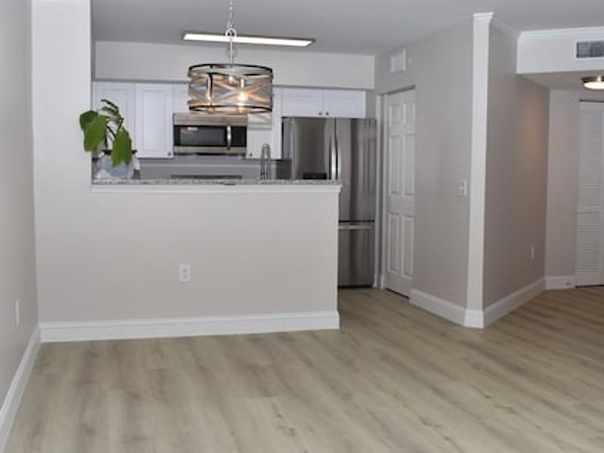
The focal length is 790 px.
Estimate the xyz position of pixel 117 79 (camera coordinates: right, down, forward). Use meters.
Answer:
(-1.71, -1.36, 7.38)

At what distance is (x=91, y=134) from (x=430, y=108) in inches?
111

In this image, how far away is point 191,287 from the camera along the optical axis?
551 cm

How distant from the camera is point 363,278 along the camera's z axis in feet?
25.7

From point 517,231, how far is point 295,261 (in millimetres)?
2139

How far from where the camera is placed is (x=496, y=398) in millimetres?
4069

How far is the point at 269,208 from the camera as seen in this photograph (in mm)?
5627

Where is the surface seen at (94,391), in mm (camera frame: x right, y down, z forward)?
(-1084, 862, 4153)

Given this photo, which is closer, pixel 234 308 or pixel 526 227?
pixel 234 308

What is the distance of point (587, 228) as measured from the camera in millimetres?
8090

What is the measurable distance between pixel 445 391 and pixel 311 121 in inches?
159

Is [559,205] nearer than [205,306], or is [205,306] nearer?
[205,306]

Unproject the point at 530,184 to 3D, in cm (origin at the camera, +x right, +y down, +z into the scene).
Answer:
(204, -37, 696)

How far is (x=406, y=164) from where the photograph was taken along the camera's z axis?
7.28m

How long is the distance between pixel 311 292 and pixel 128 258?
4.33ft

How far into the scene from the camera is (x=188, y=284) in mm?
5506

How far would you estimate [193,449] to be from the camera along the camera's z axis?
130 inches

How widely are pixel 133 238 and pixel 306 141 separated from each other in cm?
276

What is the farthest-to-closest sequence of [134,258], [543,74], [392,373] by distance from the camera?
1. [543,74]
2. [134,258]
3. [392,373]

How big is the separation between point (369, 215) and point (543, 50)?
93.9 inches

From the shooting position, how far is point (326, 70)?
7.75 meters

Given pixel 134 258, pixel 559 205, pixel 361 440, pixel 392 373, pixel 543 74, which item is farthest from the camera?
pixel 559 205

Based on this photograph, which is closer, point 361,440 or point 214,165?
point 361,440
